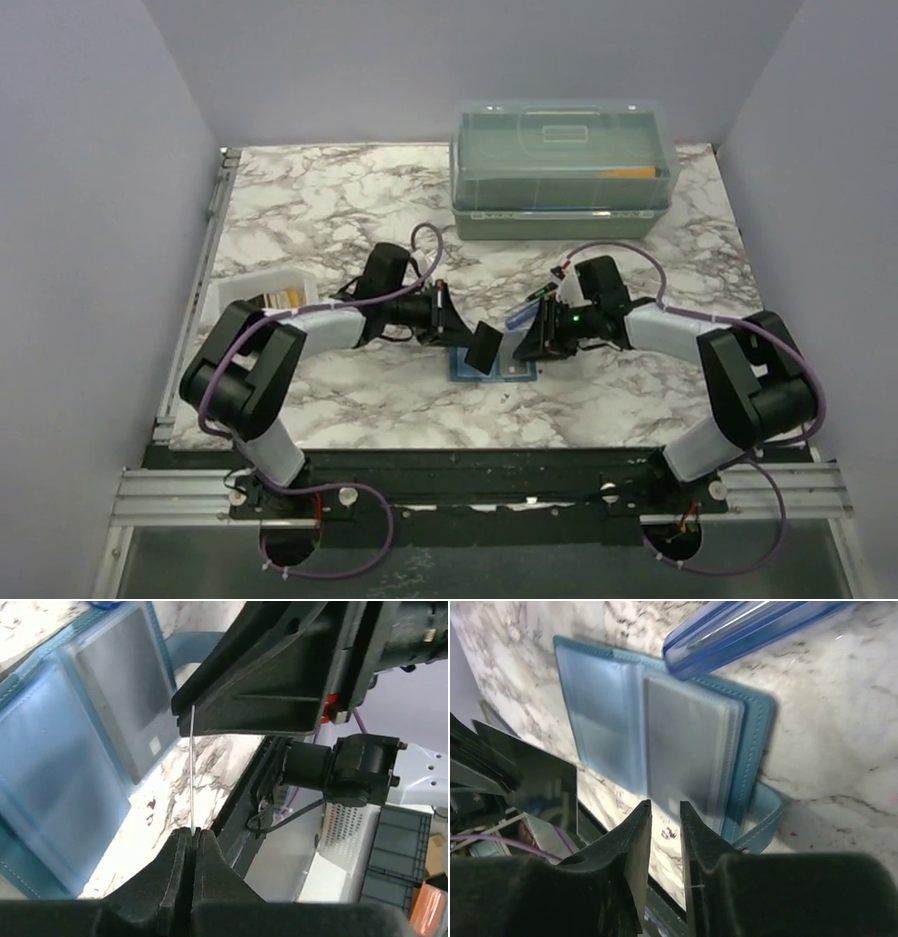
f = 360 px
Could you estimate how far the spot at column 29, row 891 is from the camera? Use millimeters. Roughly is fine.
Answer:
Estimated at 148 millimeters.
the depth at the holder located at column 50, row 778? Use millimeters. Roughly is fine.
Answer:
The depth is 149 millimeters.
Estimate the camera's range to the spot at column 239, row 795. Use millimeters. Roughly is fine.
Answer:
It's about 420 millimeters away.
